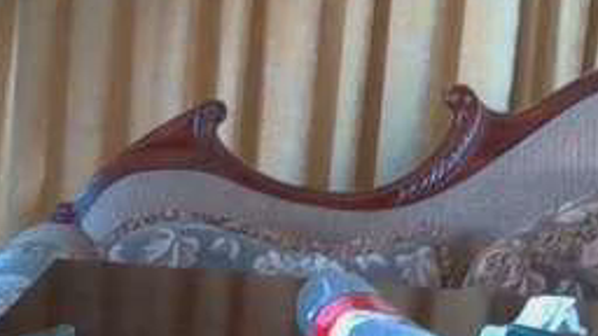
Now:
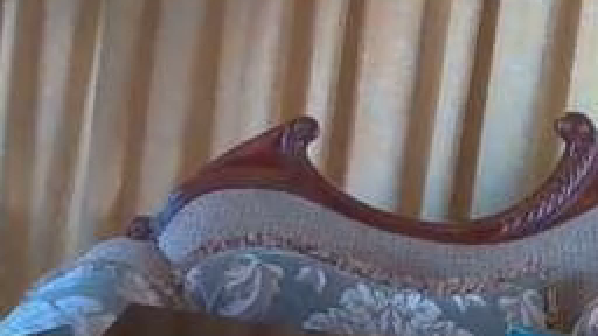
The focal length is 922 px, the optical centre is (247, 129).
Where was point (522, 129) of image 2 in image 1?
[417, 103]
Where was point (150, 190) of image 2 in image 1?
[72, 176]
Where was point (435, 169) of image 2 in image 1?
[340, 143]
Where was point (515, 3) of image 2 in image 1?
out of view
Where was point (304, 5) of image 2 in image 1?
out of view
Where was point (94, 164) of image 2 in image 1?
[17, 157]
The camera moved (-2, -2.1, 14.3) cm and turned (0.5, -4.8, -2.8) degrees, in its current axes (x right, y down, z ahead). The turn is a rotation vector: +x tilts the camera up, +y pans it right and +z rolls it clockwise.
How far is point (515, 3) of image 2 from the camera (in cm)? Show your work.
In image 1: out of view, so can't triangulate
Depth ≈ 239.5 cm
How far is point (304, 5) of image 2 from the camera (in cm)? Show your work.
In image 1: out of view, so can't triangulate
Depth ≈ 245.7 cm
